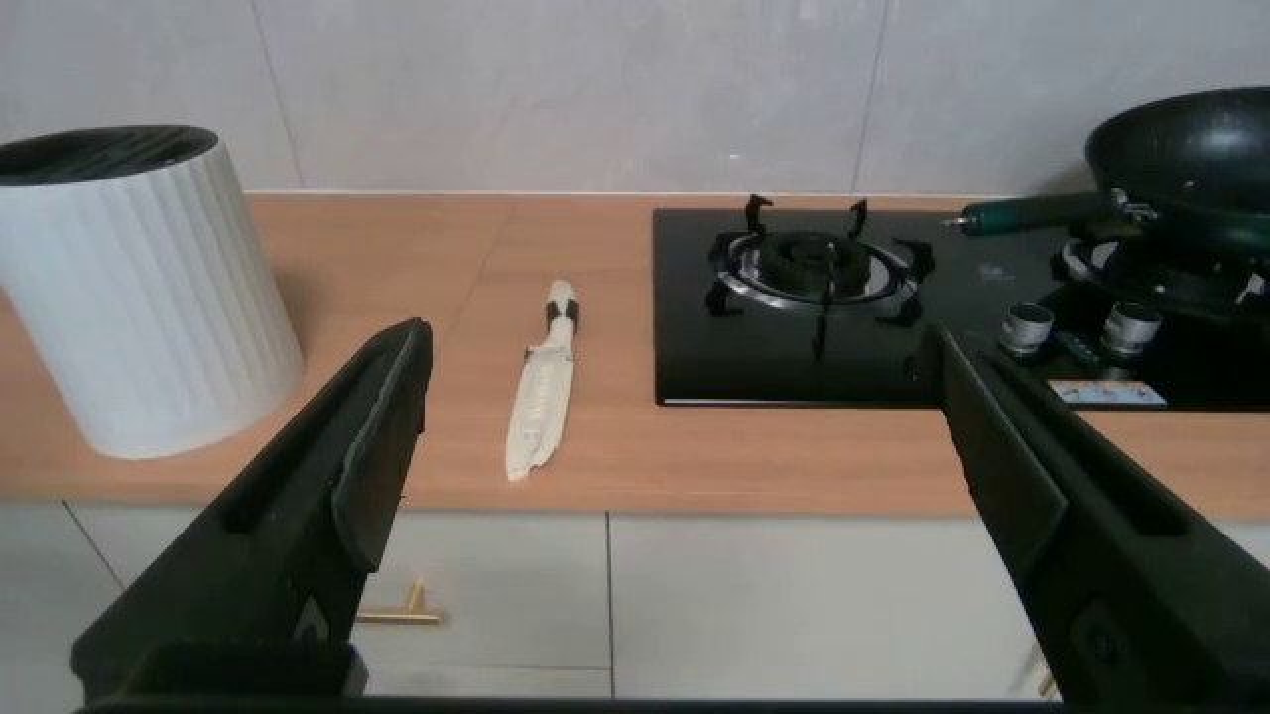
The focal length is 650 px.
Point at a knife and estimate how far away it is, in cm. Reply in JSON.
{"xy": [540, 409], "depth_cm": 48.2}
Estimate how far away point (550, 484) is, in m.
0.45
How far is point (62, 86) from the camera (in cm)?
88.3
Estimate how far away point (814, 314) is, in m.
0.61
